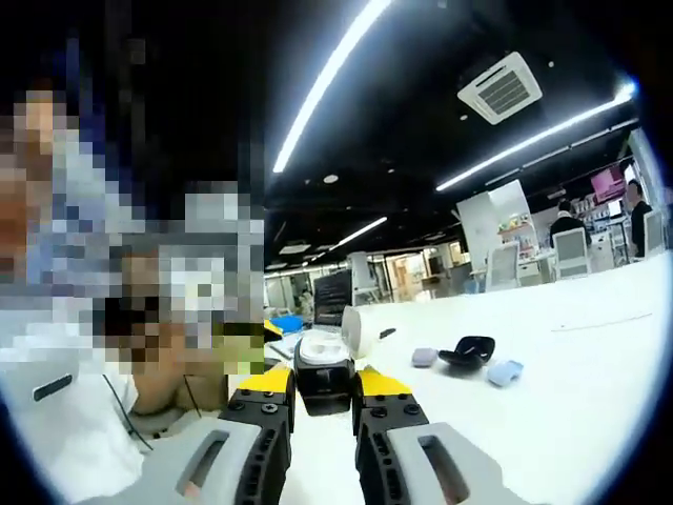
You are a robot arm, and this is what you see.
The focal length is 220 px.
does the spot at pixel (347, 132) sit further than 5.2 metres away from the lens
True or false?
False
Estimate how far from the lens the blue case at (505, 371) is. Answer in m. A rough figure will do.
0.2 metres
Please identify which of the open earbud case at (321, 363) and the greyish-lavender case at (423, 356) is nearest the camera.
The open earbud case
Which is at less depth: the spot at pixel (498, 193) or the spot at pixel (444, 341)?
The spot at pixel (444, 341)
